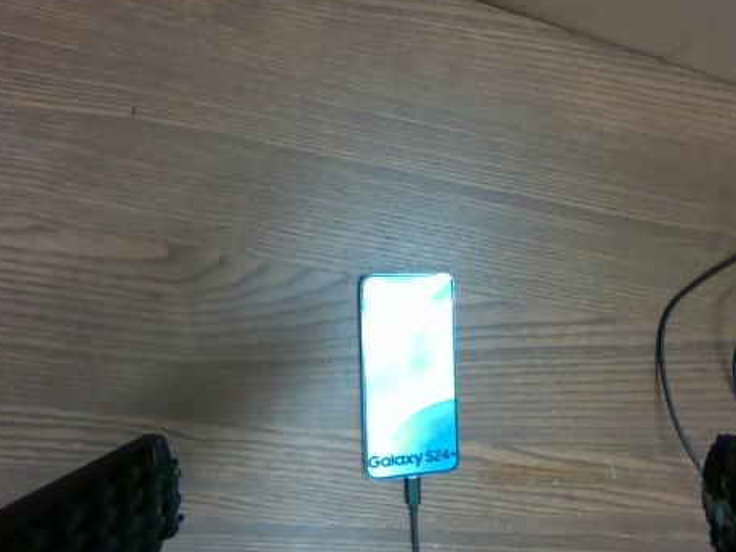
Which way, and how far, should the hand shift sideways to be centered on the phone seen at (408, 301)?
1.3cm left.

Suppose you drive the end effector forward by 58cm. Would you still come up short of the phone?
No.

